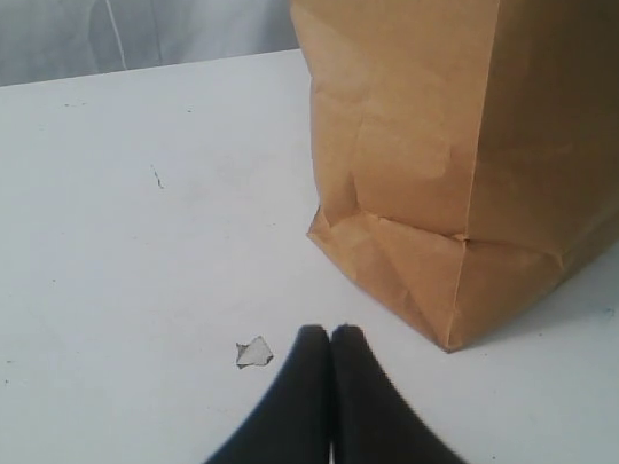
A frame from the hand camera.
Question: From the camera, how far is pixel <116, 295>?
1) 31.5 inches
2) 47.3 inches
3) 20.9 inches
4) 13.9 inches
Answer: 4

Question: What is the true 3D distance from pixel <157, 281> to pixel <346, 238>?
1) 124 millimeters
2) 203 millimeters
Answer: 1

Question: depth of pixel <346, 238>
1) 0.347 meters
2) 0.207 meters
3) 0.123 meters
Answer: 1

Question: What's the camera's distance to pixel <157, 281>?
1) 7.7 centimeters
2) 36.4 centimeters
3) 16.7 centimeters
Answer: 2

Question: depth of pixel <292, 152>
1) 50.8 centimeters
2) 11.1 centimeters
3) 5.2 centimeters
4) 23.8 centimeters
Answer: 1

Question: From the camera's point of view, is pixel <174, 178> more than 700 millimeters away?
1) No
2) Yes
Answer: 1

